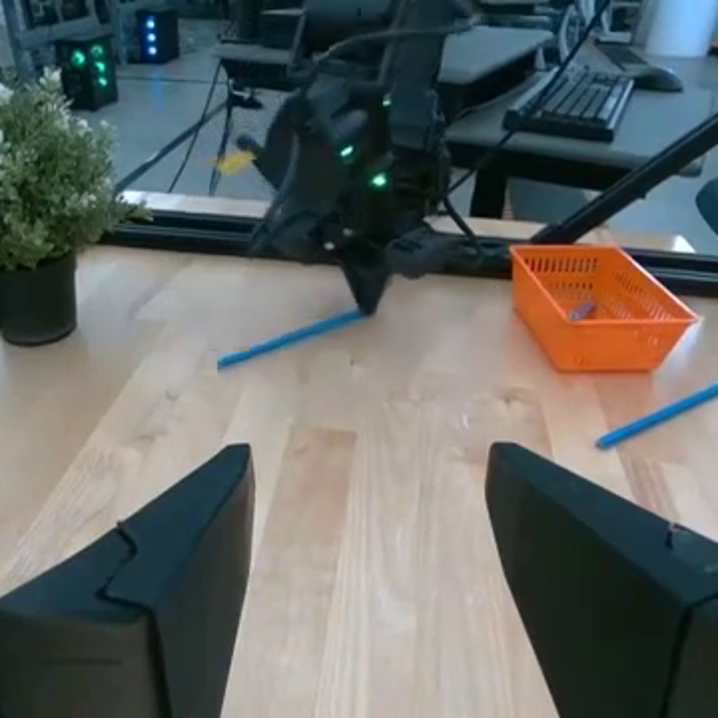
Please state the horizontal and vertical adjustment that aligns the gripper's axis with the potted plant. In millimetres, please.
234 mm left, then 9 mm up
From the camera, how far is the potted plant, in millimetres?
450 mm
